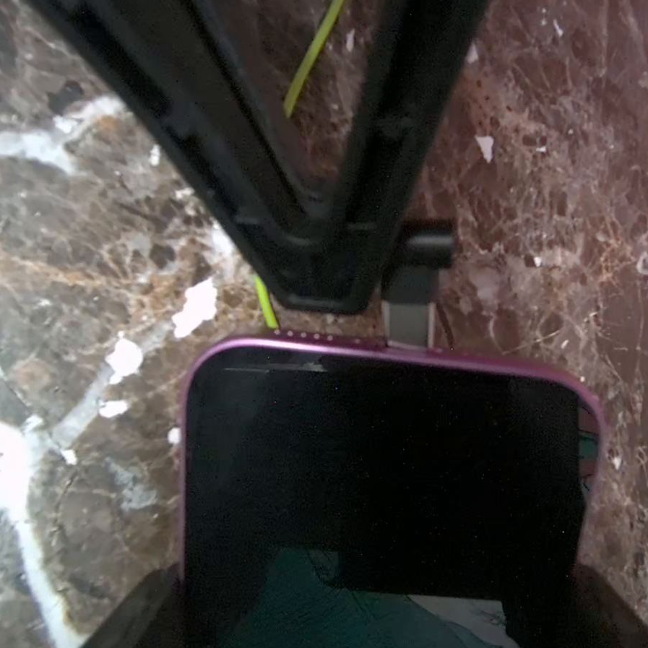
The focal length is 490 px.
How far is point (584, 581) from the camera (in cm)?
8.2
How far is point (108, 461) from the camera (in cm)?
11.6
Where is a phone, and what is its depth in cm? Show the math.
Position in the image: (385, 474)
Edges: (181, 534), (577, 540)
Size in pixels = √((577 - 181)² + (540 - 534)²) = 396 px
True size ≈ 6.7 cm
Distance from the camera = focal length × true size / size in pixels = 490 × 6.7 / 396 = 8.3 cm
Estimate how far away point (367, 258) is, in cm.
6.8
